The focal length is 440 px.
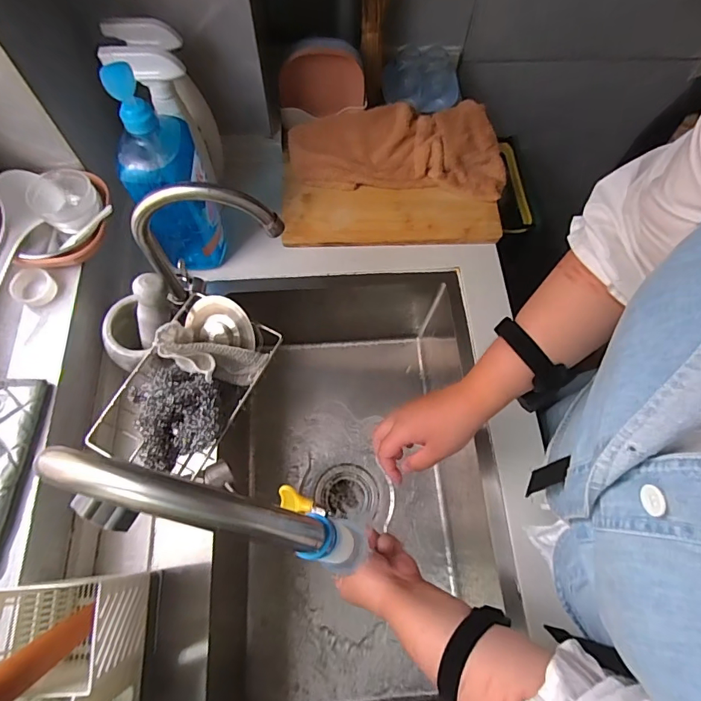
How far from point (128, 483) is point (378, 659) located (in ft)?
2.008

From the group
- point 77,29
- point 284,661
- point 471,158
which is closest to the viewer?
point 77,29

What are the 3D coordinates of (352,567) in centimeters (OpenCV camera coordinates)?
(0.1, 18.4, 37.4)

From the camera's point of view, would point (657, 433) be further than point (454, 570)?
No

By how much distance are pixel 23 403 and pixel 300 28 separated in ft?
2.561

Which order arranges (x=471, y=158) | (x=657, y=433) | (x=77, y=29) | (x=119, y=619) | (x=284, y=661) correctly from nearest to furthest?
(x=657, y=433)
(x=119, y=619)
(x=77, y=29)
(x=284, y=661)
(x=471, y=158)

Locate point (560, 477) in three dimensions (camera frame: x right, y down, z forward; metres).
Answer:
(0.208, 0.126, 0.436)

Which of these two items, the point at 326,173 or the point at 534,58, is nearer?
the point at 326,173

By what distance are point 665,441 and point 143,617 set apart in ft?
1.662

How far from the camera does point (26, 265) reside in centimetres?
54.5

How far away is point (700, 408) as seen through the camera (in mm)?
202

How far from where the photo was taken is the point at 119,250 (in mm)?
691

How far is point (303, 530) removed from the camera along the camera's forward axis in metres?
0.272

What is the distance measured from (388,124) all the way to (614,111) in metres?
0.645

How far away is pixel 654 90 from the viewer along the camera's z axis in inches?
39.54

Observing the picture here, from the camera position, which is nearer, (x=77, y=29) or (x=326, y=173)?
(x=77, y=29)

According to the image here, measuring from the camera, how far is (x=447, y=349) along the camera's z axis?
34.57 inches

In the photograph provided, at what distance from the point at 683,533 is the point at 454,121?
74.0 centimetres

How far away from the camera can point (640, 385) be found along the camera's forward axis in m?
0.254

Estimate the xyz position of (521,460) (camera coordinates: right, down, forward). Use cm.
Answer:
(22.8, 14.6, 58.6)

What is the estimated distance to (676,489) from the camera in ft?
0.674

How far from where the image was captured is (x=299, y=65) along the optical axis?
0.718 meters

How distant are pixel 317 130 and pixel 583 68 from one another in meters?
0.657
